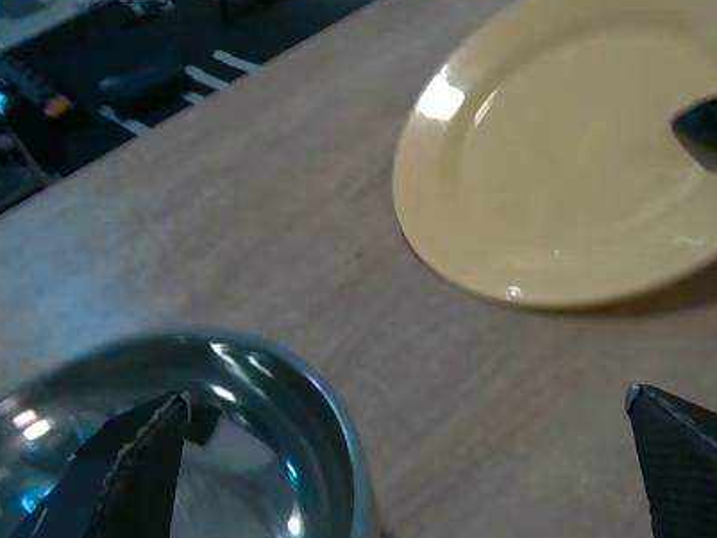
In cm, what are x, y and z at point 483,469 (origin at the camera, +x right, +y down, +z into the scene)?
(4.8, 7.7, 27.9)

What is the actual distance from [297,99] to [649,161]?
0.30 meters

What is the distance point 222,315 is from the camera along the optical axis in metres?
0.39

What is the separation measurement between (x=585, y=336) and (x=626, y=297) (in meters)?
0.03

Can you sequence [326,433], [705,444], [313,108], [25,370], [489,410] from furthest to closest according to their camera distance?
[313,108] > [25,370] > [489,410] > [326,433] > [705,444]

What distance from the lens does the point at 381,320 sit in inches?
14.17

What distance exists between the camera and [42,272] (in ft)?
1.54

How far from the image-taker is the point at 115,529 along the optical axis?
0.248 feet

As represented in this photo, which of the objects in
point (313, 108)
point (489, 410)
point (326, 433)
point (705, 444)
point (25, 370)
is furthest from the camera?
point (313, 108)

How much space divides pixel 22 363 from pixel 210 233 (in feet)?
0.44

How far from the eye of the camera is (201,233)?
46.3 centimetres

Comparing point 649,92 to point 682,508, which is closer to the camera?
point 682,508

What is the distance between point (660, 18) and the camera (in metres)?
0.40

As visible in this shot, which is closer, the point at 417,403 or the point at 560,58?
the point at 417,403

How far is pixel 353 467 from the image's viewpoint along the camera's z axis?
0.691 feet

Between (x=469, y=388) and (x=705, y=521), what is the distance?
0.23 metres

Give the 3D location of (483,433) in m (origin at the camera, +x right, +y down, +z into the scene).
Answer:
(0.051, 0.067, 0.293)

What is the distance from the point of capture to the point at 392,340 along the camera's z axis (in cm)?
34.8

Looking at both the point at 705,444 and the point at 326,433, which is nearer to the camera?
the point at 705,444

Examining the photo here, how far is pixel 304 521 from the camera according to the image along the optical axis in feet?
0.79

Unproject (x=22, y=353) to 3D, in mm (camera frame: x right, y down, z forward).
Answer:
(-192, 48, 411)

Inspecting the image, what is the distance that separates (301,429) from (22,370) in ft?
0.75

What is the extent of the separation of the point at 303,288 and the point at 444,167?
112mm
